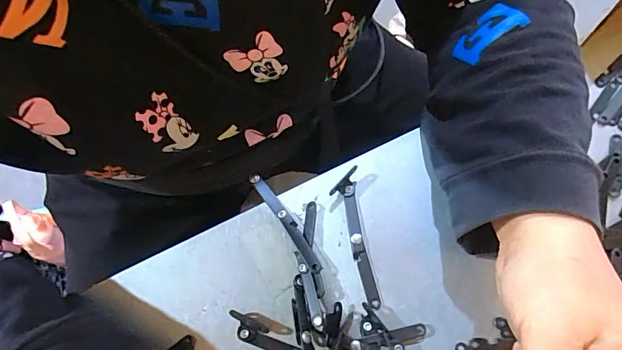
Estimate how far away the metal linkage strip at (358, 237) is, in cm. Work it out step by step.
Edges: (350, 169), (374, 309)
Physical size ≈ 10.2 cm
Apparent size = √((374 − 350)² + (309 − 169)²) = 142 px
Focal length ≈ 420 px
Depth = focal length × physical size ÷ apparent size = 420 × 10.2 ÷ 142 = 30.2 cm
